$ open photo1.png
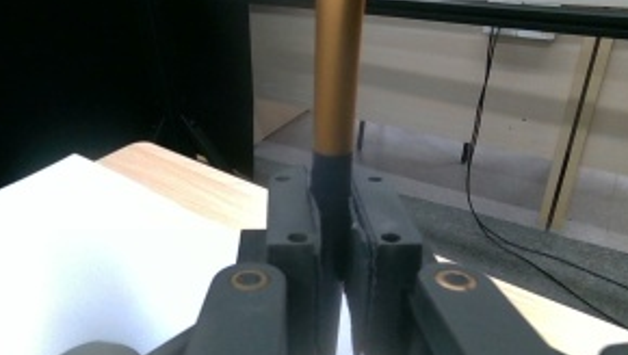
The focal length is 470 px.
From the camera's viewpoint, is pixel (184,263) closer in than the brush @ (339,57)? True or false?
false
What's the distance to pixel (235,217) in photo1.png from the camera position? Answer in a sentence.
In camera coordinates, pixel (235,217) in photo1.png has a depth of 51.4 cm.
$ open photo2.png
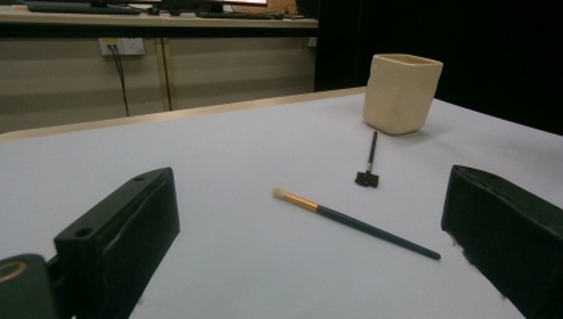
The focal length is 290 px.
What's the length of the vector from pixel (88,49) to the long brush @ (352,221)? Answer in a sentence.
The estimated distance from the long brush @ (352,221) to pixel (88,49) is 139.6 cm.
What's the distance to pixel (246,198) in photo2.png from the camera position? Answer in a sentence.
Seen from the camera, pixel (246,198) in photo2.png lies at a depth of 28.7 cm.
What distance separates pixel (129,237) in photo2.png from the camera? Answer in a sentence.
The depth of pixel (129,237) in photo2.png is 6.6 cm.
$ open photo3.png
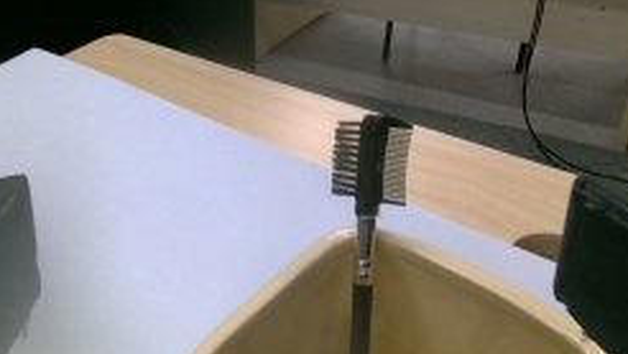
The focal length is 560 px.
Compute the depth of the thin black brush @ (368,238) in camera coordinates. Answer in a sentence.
The distance from the camera to the thin black brush @ (368,238) is 16.6 cm.
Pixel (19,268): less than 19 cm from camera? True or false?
true
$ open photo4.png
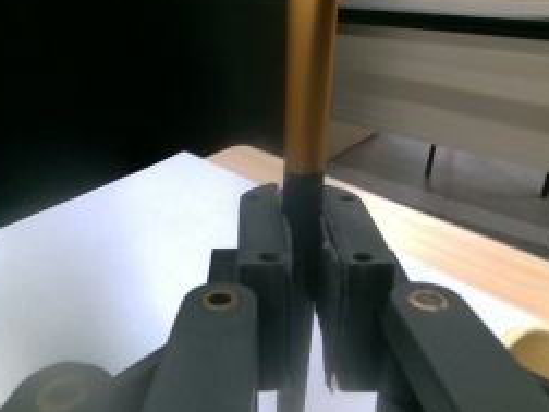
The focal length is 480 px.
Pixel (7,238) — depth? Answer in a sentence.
From the lens, pixel (7,238) is about 51.6 cm away.
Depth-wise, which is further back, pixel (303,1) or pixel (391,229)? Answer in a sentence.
Seen from the camera, of pixel (303,1) and pixel (391,229) the further one is pixel (391,229).
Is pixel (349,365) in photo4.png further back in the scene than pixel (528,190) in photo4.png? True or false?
false
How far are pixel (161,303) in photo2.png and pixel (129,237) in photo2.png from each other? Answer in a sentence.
Between pixel (161,303) in photo2.png and pixel (129,237) in photo2.png, the distance is 14.6 cm.
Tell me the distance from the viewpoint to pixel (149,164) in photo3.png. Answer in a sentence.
From the lens, pixel (149,164) in photo3.png is about 39.4 cm away.
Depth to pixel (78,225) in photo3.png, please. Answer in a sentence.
Looking through the camera, pixel (78,225) in photo3.png is about 34.6 cm away.
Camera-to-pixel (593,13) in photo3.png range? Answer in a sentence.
The depth of pixel (593,13) in photo3.png is 127.1 cm.
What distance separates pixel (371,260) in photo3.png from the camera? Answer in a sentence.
Pixel (371,260) in photo3.png appears at a camera distance of 16.8 cm.
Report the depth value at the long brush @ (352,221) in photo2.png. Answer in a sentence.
The long brush @ (352,221) in photo2.png lies at roughly 26.0 cm from the camera.
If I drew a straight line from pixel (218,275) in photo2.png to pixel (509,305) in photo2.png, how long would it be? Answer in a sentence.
In the real scene, pixel (218,275) in photo2.png and pixel (509,305) in photo2.png are separated by 20.4 cm, point to point.
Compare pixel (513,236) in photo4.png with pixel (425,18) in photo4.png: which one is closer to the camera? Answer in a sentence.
The nearer to the camera, of pixel (513,236) in photo4.png and pixel (425,18) in photo4.png, is pixel (425,18) in photo4.png.
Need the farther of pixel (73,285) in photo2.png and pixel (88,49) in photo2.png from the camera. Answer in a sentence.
Out of pixel (73,285) in photo2.png and pixel (88,49) in photo2.png, the one further from the camera is pixel (88,49) in photo2.png.
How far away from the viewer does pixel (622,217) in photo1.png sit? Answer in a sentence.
Measured from the camera, pixel (622,217) in photo1.png is 150.9 cm away.
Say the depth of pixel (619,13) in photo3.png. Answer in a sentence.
From where the picture was taken, pixel (619,13) in photo3.png is about 124.8 cm away.
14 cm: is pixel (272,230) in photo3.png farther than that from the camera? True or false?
true
